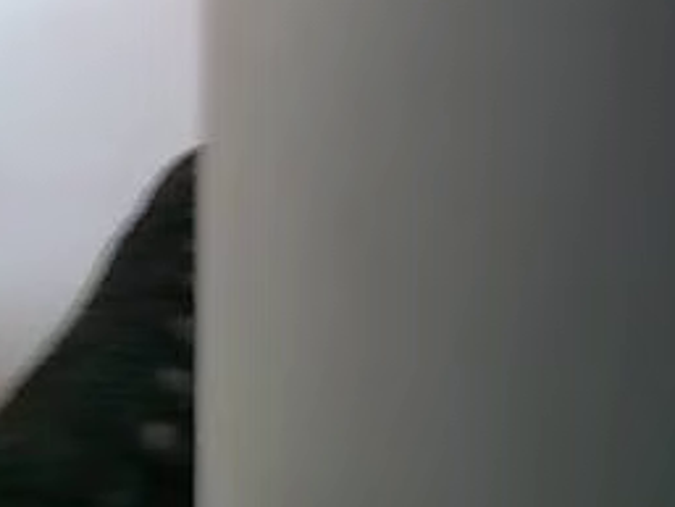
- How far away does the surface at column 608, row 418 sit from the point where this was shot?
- about 52 mm
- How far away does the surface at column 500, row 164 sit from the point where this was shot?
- about 46 mm
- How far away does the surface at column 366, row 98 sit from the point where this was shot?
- about 46 mm
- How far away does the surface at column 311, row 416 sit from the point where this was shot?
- about 56 mm
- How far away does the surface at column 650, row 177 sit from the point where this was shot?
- about 46 mm
